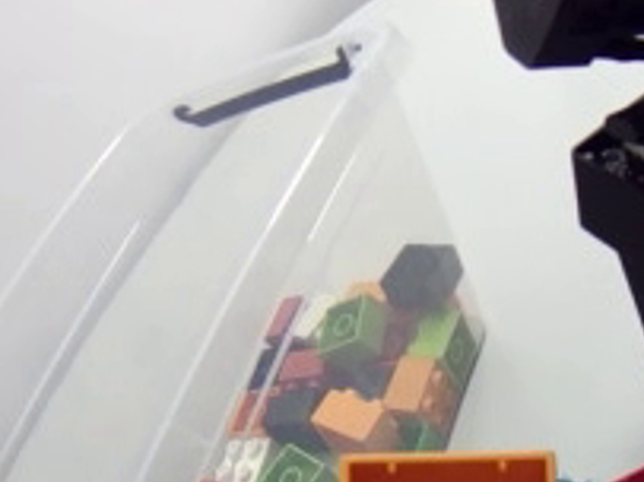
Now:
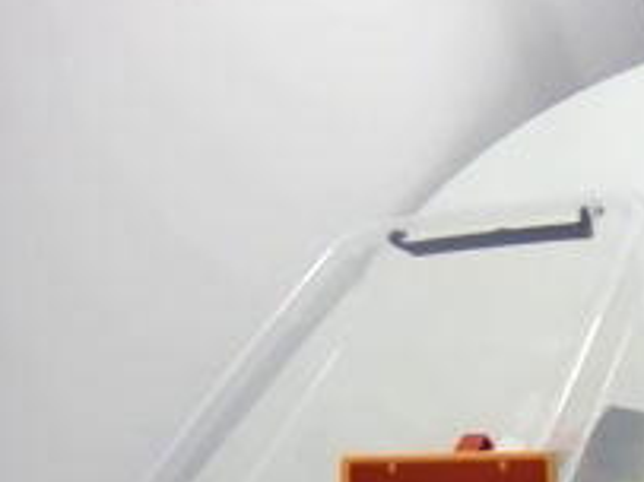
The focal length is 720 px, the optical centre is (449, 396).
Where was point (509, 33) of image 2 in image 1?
out of view
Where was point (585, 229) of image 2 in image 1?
[344, 69]
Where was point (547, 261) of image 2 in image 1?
[314, 106]
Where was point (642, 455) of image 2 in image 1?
[441, 287]
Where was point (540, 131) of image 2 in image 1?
[369, 13]
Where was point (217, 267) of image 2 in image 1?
[51, 187]
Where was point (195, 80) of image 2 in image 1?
[13, 11]
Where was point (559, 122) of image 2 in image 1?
[388, 2]
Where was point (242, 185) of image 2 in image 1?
[69, 103]
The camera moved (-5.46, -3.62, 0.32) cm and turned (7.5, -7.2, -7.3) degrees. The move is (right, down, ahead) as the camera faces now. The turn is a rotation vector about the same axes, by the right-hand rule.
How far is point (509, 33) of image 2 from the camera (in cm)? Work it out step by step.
Same point in image 1: out of view, so can't triangulate
Estimated depth ≈ 95.0 cm
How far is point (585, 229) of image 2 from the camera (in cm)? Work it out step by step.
Same point in image 1: (344, 69)
Lens distortion: too large to triangulate
Estimated depth ≈ 32.7 cm
